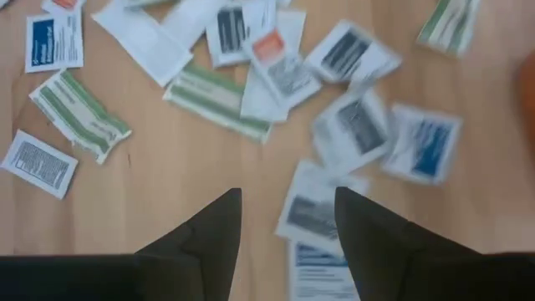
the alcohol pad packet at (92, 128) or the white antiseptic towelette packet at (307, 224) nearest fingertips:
The white antiseptic towelette packet
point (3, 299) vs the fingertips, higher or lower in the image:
Lower
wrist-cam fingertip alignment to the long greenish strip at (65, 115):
6.6 inches left, 0.3 inches up
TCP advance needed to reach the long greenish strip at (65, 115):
4.3 inches
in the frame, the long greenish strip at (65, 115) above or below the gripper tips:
Above
